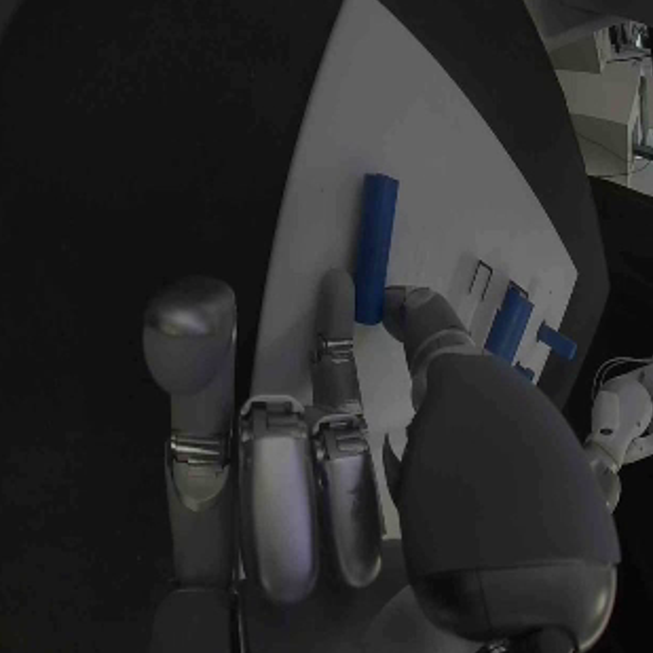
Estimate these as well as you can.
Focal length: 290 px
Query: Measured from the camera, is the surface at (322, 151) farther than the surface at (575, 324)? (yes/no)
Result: No.
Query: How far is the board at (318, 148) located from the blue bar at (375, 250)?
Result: 1.6 inches.
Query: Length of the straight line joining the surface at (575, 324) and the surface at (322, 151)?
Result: 19.0 inches.
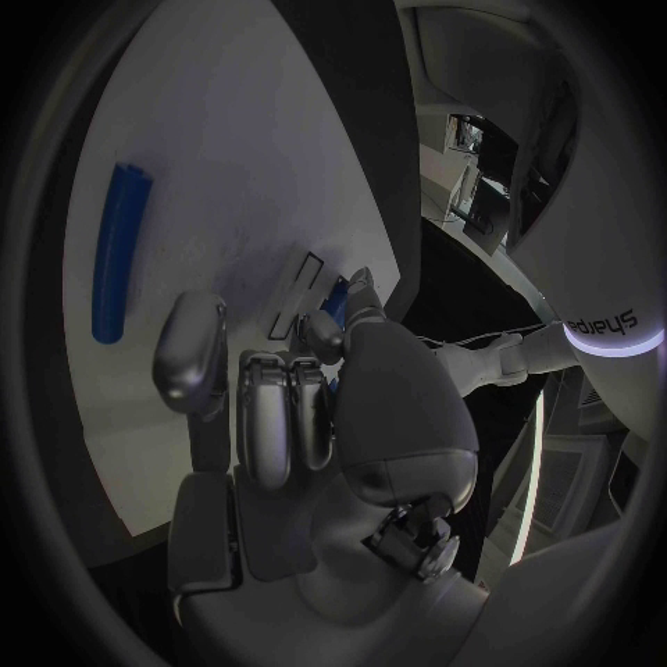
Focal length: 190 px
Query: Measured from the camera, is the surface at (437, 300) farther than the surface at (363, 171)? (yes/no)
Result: Yes.
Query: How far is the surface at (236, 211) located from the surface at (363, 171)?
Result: 4.0 inches.
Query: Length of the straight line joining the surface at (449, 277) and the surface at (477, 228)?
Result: 19.5 inches.
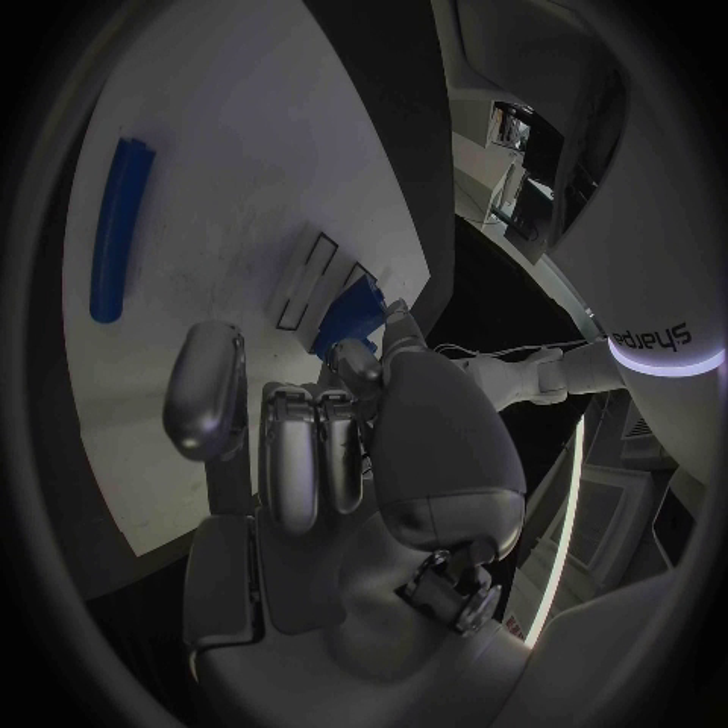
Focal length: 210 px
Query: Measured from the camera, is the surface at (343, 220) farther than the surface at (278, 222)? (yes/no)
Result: Yes.
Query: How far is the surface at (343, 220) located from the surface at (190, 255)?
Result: 3.8 inches.
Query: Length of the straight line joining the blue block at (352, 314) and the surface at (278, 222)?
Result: 2.7 inches.
